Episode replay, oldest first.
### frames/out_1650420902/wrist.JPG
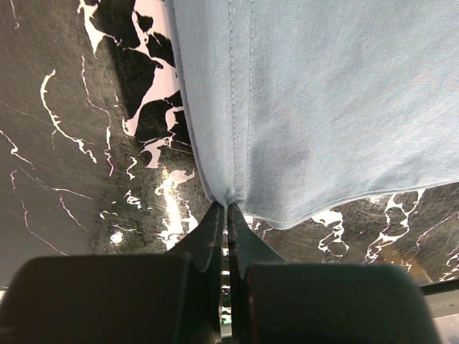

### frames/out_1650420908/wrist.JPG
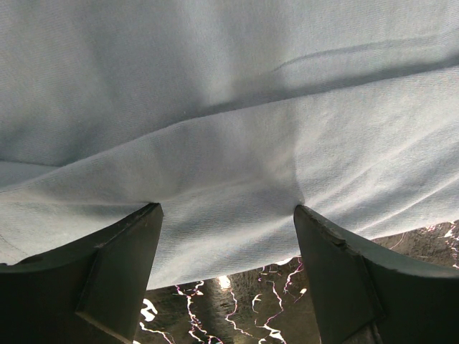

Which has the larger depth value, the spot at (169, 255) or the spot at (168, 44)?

the spot at (169, 255)

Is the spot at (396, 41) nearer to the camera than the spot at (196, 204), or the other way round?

the spot at (396, 41)

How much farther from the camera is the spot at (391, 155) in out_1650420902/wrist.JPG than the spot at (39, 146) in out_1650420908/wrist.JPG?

0.9 inches

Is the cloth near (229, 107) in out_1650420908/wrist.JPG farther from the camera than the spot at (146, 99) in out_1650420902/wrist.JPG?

yes

